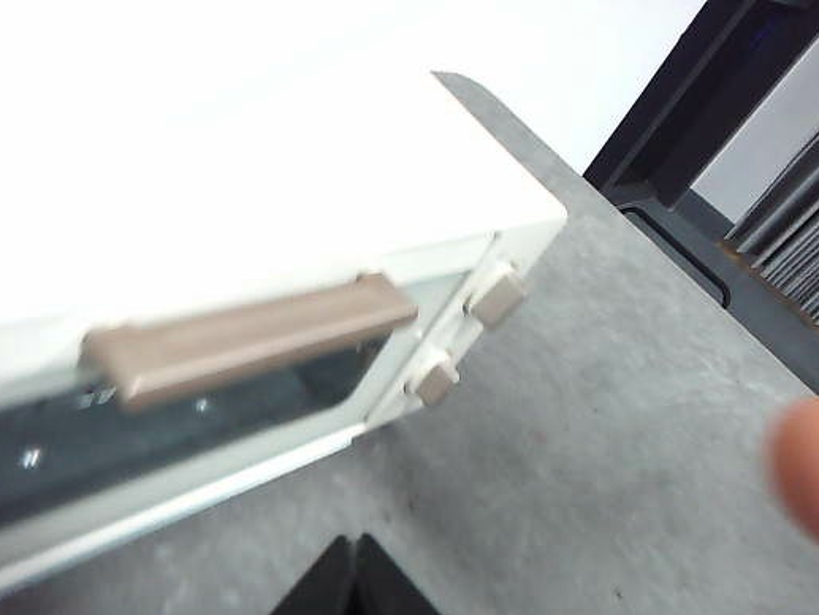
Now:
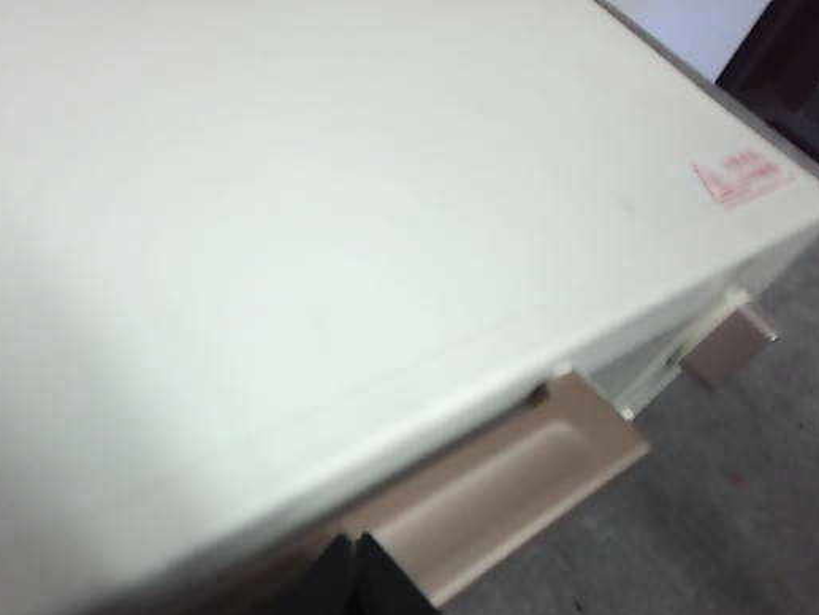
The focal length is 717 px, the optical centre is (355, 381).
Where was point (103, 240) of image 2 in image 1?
[121, 154]
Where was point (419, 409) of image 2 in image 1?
[285, 257]
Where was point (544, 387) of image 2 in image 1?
[361, 277]
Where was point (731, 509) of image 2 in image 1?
[534, 458]
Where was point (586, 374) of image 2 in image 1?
[393, 281]
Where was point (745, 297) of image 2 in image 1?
[509, 268]
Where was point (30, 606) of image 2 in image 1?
[93, 292]
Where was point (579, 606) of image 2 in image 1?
[412, 506]
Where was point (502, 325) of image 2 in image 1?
[337, 230]
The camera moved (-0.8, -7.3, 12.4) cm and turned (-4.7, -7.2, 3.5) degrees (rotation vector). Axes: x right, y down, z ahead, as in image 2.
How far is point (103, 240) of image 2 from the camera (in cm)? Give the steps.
In image 1: (121, 154)
Lens distortion: small
Corrected for the turn = (121, 154) rotated by (4.7, 7.2, -3.5) degrees = (197, 108)
Shift in y = 108 − 240 = -132 px
Pixels from centre = 108 − 381 = -273 px
Depth = (focal length × move down − pixels from centre × move ahead) ÷ shift = (717 × (-7.3) − (-273) × 12.4) ÷ (-132) = (-5234.1 − (-3385.2)) ÷ (-132) = -1848.9 ÷ (-132) = 14.0 cm
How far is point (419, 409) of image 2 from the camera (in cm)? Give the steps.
In image 1: (285, 257)
Lens distortion: small
Corrected for the turn = (285, 257) rotated by (4.7, 7.2, -3.5) degrees = (366, 198)
Shift in y = 198 − 409 = -211 px
Pixels from centre = 198 − 381 = -183 px
Depth = (focal length × move down − pixels from centre × move ahead) ÷ shift = (717 × (-7.3) − (-183) × 12.4) ÷ (-211) = (-5234.1 − (-2269.2)) ÷ (-211) = -2964.9 ÷ (-211) = 14.1 cm
